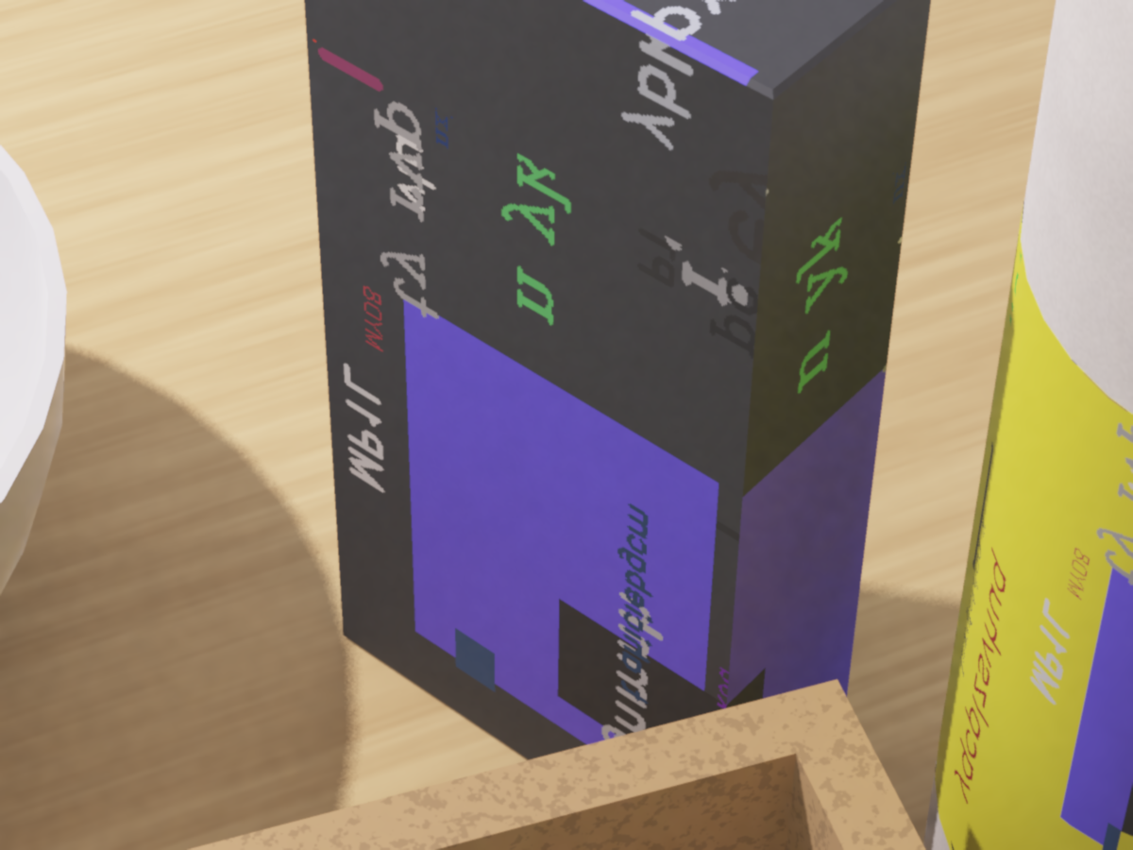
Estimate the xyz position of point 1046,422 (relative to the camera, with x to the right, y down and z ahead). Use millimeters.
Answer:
(63, 0, 401)

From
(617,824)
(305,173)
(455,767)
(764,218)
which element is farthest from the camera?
(305,173)

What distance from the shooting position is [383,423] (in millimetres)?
507

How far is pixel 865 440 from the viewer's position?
47.9 cm

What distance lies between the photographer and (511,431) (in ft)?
1.583

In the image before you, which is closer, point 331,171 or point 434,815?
point 434,815

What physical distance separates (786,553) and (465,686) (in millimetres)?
85

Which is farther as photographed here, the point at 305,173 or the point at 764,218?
the point at 305,173

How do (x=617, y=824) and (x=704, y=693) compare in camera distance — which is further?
(x=704, y=693)

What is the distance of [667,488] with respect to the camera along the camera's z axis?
18.23 inches

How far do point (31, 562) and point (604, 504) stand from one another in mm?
141

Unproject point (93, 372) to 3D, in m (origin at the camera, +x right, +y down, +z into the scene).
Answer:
(-0.093, -0.010, 0.605)

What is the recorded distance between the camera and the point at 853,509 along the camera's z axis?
1.604 feet

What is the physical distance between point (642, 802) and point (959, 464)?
6.65 inches

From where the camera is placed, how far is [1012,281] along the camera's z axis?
1.354 feet

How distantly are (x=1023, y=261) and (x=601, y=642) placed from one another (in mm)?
126

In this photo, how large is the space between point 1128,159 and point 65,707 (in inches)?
10.02

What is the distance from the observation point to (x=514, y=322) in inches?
18.31

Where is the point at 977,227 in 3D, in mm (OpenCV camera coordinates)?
(85, -41, 638)

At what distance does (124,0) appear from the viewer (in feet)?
2.256

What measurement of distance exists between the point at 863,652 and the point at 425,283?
12.8 cm

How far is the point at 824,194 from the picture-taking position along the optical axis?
42.4 centimetres

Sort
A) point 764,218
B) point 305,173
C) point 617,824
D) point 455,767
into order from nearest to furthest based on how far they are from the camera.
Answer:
1. point 764,218
2. point 617,824
3. point 455,767
4. point 305,173
